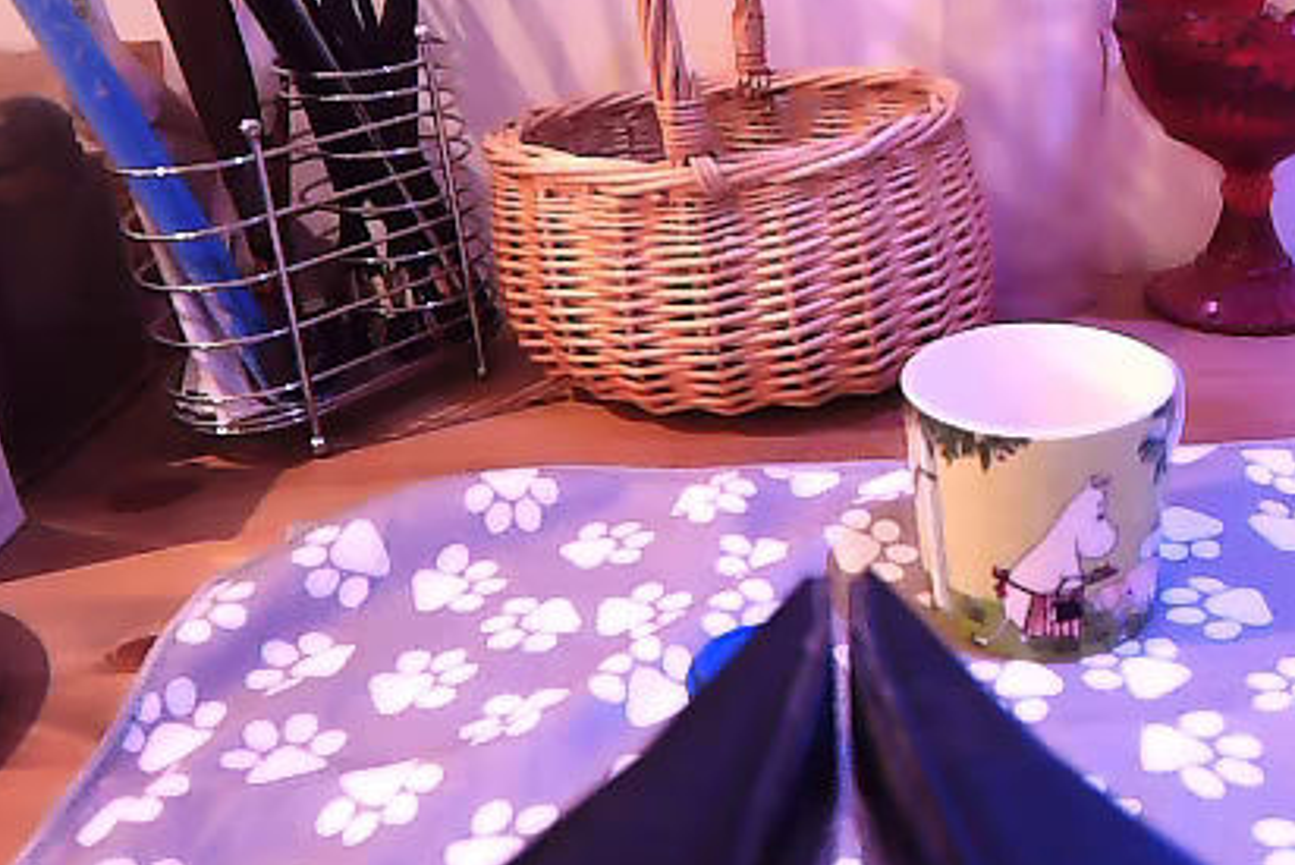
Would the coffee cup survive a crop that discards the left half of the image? yes
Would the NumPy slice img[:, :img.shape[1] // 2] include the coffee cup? no
